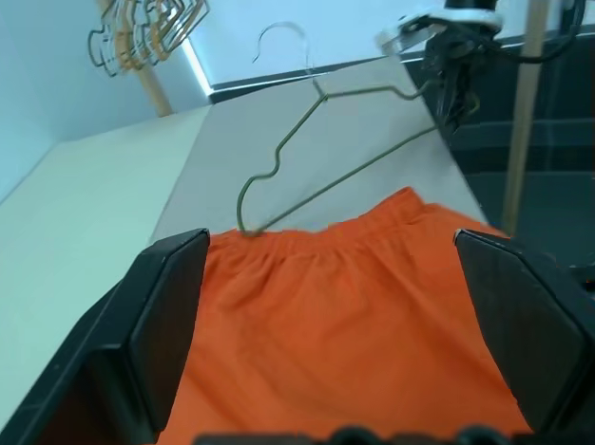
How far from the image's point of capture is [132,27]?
27.53 inches

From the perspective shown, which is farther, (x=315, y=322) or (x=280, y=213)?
(x=280, y=213)

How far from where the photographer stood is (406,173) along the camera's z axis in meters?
0.44

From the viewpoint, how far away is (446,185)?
41.0 centimetres

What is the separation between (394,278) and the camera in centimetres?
31.2

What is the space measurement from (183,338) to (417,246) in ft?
0.92

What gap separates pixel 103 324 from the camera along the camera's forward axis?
0.06 m

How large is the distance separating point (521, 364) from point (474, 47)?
1.203 ft

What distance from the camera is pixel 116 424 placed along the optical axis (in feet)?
0.21

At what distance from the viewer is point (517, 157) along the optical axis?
78.2 centimetres

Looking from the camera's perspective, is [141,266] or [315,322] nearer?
[141,266]

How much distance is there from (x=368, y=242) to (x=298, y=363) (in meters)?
0.12

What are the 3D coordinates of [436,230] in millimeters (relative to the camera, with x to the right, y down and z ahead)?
(125, 7, 336)

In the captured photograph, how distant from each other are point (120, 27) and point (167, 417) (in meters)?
0.81

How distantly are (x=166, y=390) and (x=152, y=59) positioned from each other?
73.1 cm

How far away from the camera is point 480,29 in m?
0.35

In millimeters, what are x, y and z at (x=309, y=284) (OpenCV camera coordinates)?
(11, 57, 349)

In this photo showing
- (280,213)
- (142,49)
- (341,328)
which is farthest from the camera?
(142,49)

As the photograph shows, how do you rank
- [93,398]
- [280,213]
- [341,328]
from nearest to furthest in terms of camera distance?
[93,398] < [341,328] < [280,213]

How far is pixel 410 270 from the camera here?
31.7 centimetres

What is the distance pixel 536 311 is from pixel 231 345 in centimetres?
28.3

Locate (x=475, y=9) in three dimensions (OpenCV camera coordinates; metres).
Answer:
(0.165, -0.198, 0.344)

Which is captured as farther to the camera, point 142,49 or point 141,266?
point 142,49
